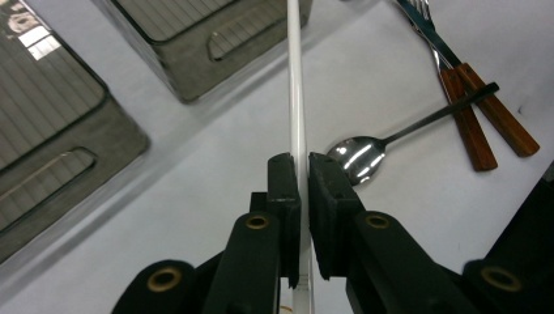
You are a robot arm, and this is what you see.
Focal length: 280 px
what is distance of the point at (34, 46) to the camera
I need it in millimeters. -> 170mm.
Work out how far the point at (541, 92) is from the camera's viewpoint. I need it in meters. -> 0.268m.
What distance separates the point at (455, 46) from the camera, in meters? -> 0.281m.
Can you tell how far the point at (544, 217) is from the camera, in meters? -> 0.231m.
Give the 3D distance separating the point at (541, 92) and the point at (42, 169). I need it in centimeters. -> 40.6cm.
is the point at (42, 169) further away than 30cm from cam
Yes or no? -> No.
